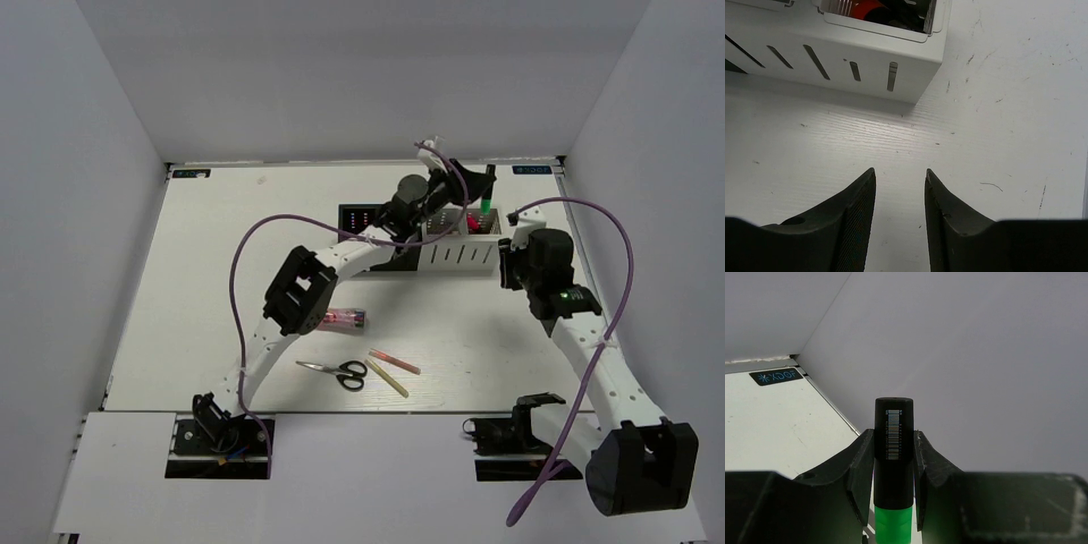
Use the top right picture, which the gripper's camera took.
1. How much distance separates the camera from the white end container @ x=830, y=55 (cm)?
19.7cm
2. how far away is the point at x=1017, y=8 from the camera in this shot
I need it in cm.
33.0cm
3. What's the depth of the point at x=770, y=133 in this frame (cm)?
28.2cm
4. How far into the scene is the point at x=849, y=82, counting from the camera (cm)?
25.7cm
